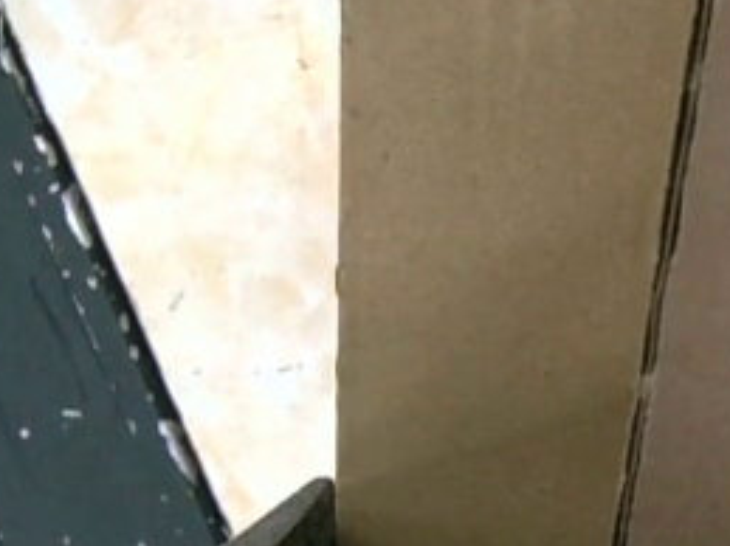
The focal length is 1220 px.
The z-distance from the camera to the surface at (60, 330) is 33.6 cm.
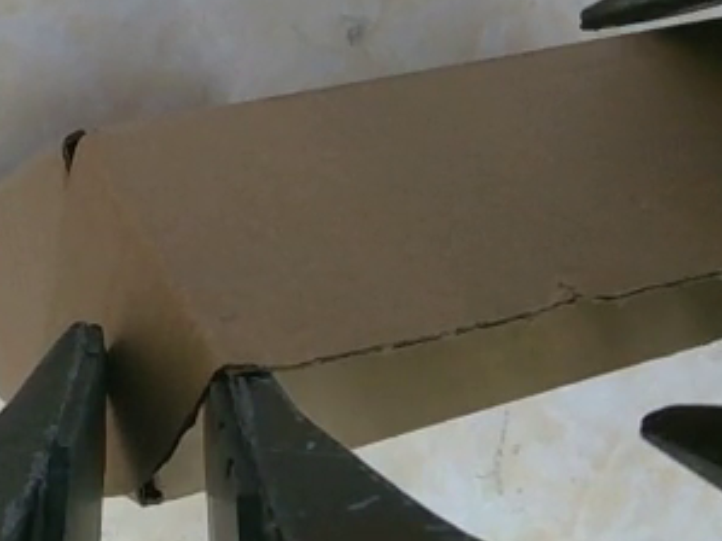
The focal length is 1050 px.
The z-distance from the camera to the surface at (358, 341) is 14.4 cm.
